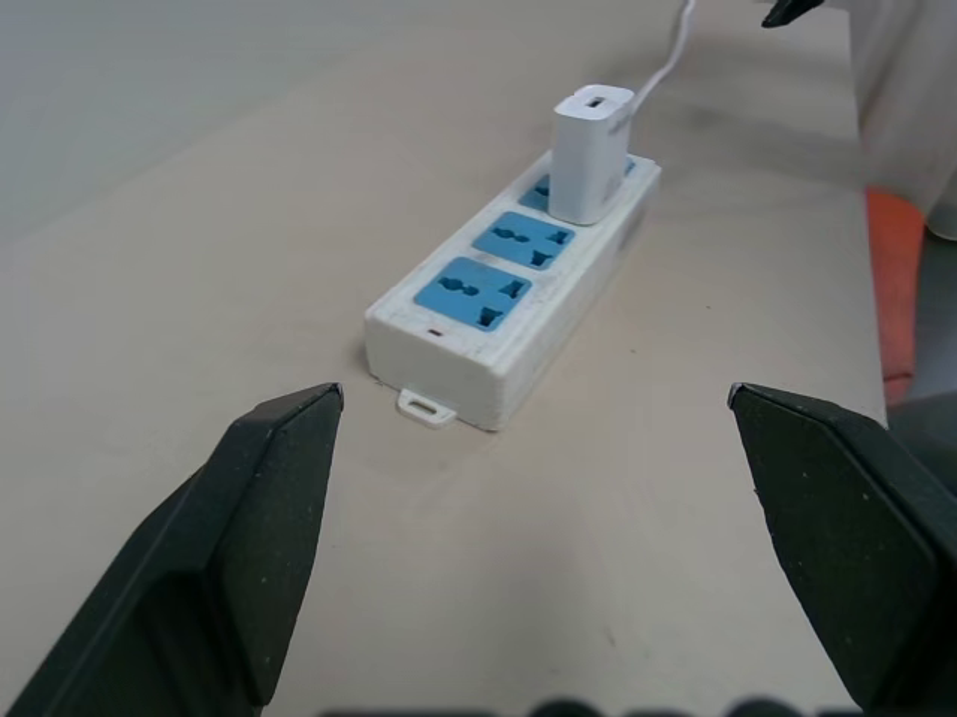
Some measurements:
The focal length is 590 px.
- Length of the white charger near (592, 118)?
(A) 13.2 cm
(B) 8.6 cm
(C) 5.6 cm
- C
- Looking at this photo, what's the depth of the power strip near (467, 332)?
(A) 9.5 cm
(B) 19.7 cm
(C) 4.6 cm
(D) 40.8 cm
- B
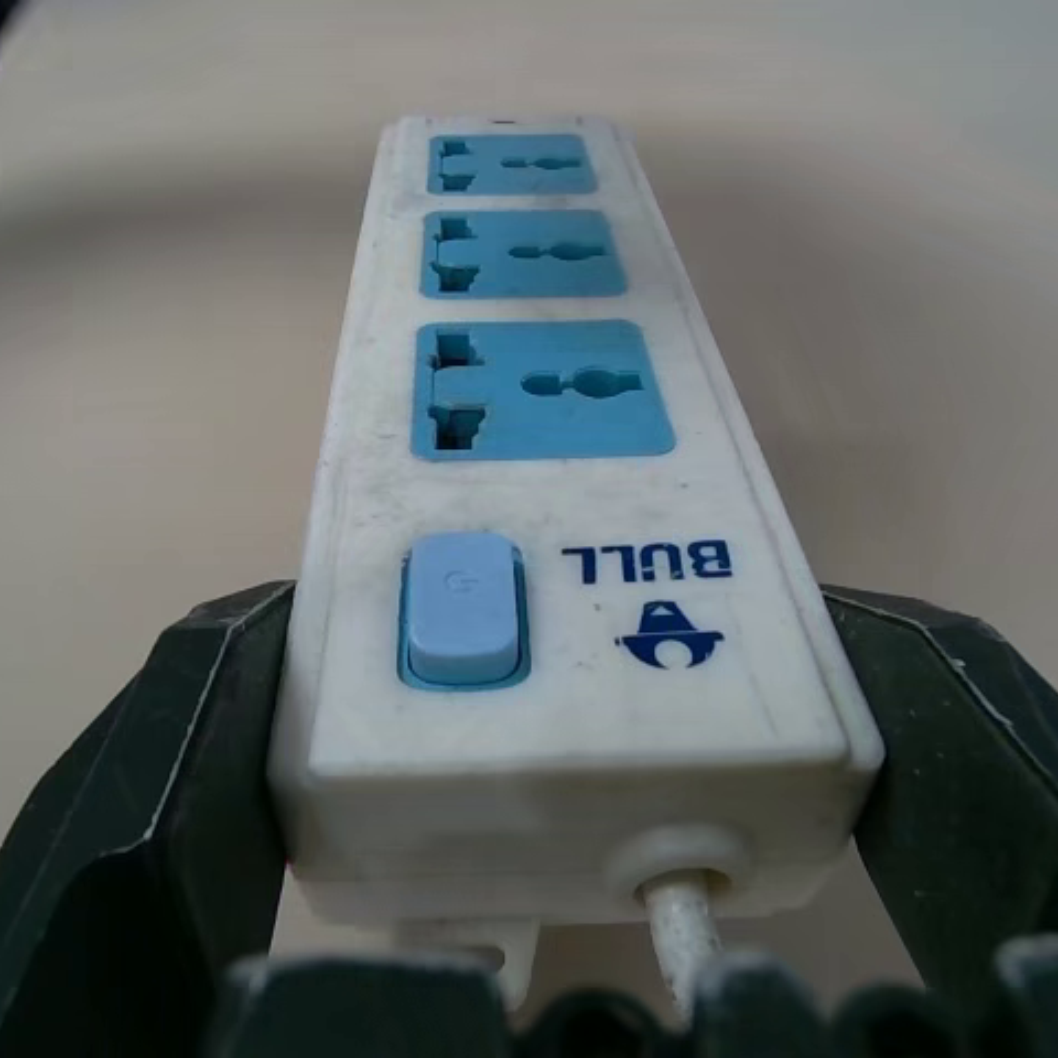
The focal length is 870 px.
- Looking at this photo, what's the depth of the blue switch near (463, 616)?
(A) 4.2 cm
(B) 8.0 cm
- B
